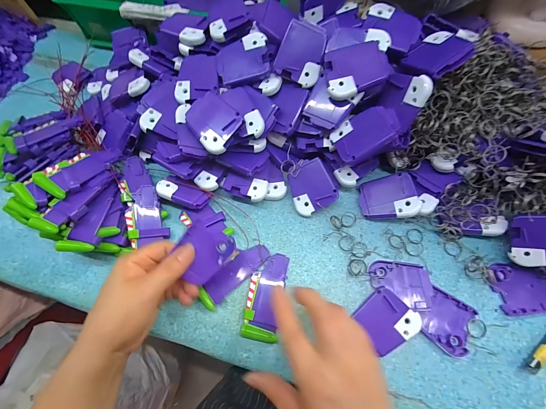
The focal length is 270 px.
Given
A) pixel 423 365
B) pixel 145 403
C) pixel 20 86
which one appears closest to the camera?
pixel 423 365

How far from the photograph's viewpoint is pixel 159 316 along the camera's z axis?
0.29 m

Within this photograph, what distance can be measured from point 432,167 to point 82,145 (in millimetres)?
456

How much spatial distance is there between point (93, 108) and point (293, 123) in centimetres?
28.7

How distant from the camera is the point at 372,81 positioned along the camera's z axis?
0.901ft

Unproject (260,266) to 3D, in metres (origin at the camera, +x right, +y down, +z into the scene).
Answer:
(-0.014, 0.070, 0.305)

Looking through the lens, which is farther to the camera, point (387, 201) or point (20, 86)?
point (20, 86)

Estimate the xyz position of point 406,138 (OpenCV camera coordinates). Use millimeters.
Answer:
(147, -73, 298)

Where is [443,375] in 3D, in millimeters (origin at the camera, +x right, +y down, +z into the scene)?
(165, 166, 261)

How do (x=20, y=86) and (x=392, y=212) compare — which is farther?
(x=20, y=86)

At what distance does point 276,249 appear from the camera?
0.32 meters

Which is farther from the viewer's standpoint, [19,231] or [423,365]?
[19,231]

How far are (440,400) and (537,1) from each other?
1.530 feet

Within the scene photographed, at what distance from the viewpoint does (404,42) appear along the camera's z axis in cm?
29.6

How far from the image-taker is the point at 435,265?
300 mm

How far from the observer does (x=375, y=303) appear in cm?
27.9

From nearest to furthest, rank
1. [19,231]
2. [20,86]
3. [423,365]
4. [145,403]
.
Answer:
[423,365] < [19,231] < [20,86] < [145,403]

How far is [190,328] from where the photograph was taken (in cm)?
28.9

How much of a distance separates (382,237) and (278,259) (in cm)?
12.4

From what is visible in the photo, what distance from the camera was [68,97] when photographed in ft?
1.35

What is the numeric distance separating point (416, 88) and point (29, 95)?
1.833 ft

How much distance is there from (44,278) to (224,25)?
14.44 inches

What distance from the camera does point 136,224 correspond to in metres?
0.31
